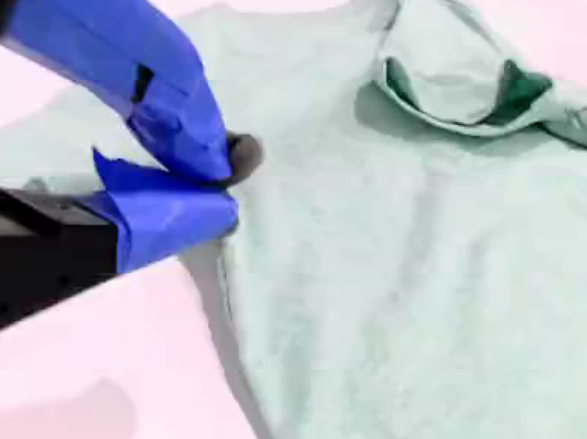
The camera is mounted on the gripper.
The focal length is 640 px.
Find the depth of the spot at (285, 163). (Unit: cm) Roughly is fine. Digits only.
23
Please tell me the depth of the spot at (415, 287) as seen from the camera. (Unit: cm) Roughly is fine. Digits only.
19
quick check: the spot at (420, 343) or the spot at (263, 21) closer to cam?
spot at (420, 343)
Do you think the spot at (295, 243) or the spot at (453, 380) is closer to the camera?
spot at (453, 380)
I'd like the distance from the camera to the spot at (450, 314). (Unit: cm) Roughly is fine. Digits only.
19
